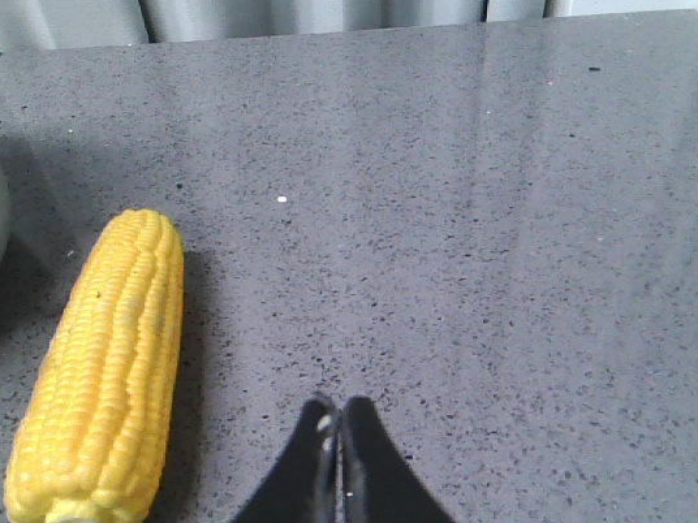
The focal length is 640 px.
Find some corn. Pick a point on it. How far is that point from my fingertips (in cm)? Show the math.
Where the fingertips would meet: pixel (340, 443), depth: about 11.7 cm
Corn: pixel (103, 370), depth: about 22.5 cm
Ahead = object depth - fingertip depth = 22.5 - 11.7 = 10.8 cm
Right of the fingertips: about -8.3 cm
Down from the fingertips: about 0.3 cm
Distance = sqrt(ahead^2 + right^2 + down^2) = sqrt(10.8^2 + (-8.3)^2 + 0.3^2) = 13.6 cm
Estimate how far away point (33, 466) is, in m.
0.200
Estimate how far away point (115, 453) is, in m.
0.204
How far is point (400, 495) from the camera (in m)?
0.081
